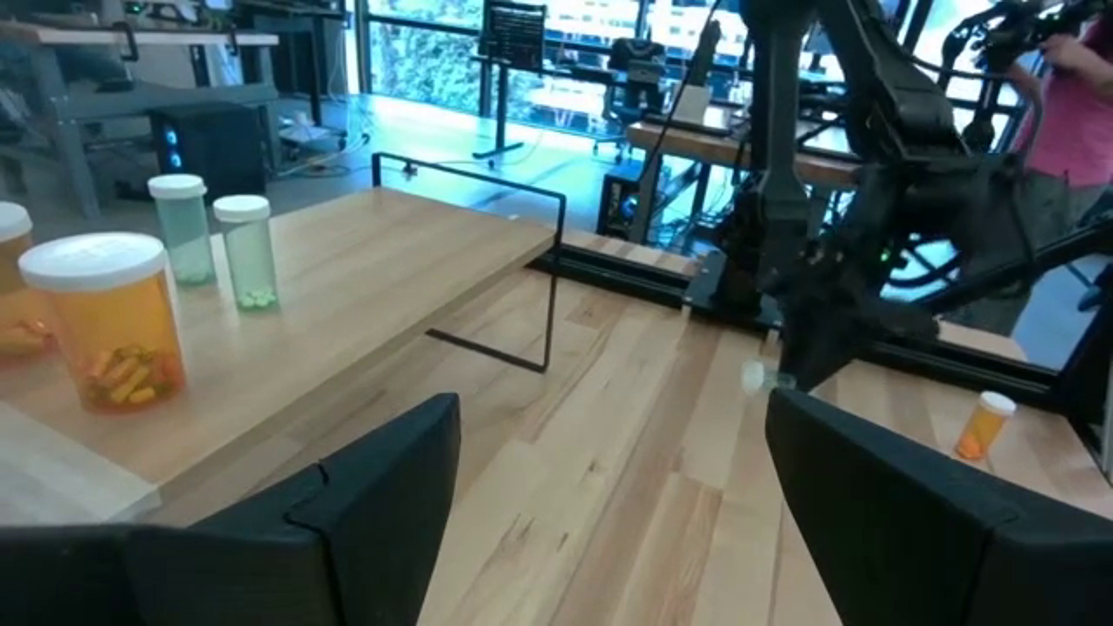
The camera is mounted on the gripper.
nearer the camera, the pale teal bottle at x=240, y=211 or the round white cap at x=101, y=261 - the round white cap
